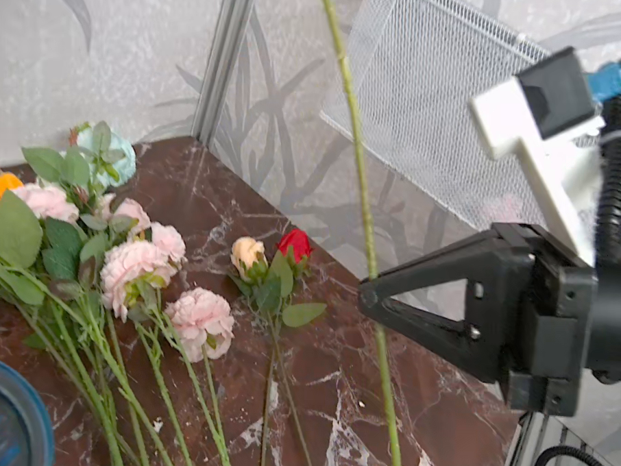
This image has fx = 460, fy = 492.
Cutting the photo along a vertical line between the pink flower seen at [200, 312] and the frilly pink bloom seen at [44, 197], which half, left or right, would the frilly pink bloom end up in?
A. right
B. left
B. left
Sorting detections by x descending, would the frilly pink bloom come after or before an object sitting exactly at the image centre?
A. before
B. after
B. after
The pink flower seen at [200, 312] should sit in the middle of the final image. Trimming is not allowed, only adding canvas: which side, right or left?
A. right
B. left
B. left
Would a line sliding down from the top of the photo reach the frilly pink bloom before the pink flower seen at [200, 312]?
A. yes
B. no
A. yes
